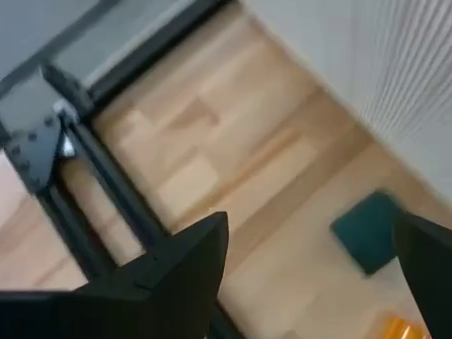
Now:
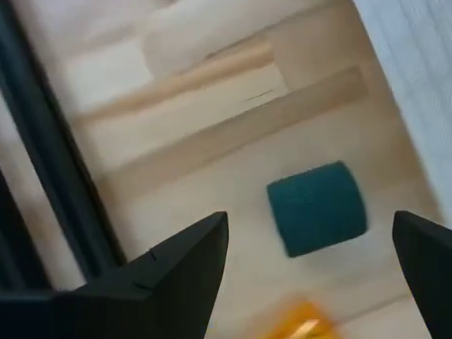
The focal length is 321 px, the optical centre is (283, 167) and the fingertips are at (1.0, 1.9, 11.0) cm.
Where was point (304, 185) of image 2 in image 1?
[358, 216]
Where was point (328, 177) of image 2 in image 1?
[372, 205]
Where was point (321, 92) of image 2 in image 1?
[343, 146]
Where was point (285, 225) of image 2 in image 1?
[354, 251]
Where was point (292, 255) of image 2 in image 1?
[368, 275]
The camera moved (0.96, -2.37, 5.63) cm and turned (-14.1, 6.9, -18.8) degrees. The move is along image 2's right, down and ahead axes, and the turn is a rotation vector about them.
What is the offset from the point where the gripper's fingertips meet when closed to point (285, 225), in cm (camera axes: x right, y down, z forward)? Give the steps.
Same point in image 1: (354, 251)
Lens distortion: small
Without the rotation = (354, 251) rotated by (14.1, -6.9, 18.8) degrees = (296, 182)
Parallax in y = 182 - 225 = -43 px
Pixels from centre = 182 - 167 = 15 px
Depth = (focal length * move down - pixels from centre * move ahead) / parallax = (321 * (-2.37) - 15 * 5.63) / (-43) = (-760.77 - 84.45) / (-43) = -845.22 / (-43) = 19.7 cm
Right of the camera = (x - centre x) * depth / focal length = (285 - 283) * 19.7 / 321 = 0.1 cm
Down from the camera = (y - centre y) * depth / focal length = (225 - 167) * 19.7 / 321 = 3.6 cm
Offset = (right, down, depth) - fingertips = (0.1, 3.6, 19.7) - (1.0, 1.9, 11.0) = (-0.9, 1.7, 8.7) cm
Between the fingers? no
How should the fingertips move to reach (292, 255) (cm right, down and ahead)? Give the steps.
Same point in image 1: (368, 275)
Lens distortion: small
Without the rotation = (368, 275) rotated by (14.1, -6.9, 18.8) degrees = (301, 206)
Parallax in y = 206 - 255 = -49 px
Pixels from centre = 206 - 167 = 39 px
Depth = (focal length * move down - pixels from centre * move ahead) / parallax = (321 * (-2.37) - 39 * 5.63) / (-49) = (-760.77 - 219.57) / (-49) = -980.34 / (-49) = 20.0 cm
Right of the camera = (x - centre x) * depth / focal length = (292 - 283) * 20.0 / 321 = 0.6 cm
Down from the camera = (y - centre y) * depth / focal length = (255 - 167) * 20.0 / 321 = 5.5 cm
Offset = (right, down, depth) - fingertips = (0.6, 5.5, 20.0) - (1.0, 1.9, 11.0) = (-0.4, 3.6, 9.0) cm
Between the fingers? no
